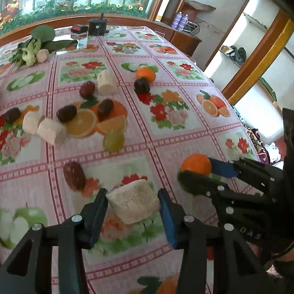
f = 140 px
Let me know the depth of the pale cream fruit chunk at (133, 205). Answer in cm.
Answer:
9
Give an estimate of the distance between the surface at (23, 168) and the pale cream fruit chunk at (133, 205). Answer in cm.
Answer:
13
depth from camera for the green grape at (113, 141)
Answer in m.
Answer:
0.14
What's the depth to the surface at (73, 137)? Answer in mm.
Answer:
146
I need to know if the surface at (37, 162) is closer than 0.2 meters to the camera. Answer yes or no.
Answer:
Yes.
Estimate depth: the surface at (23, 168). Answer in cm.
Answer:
11
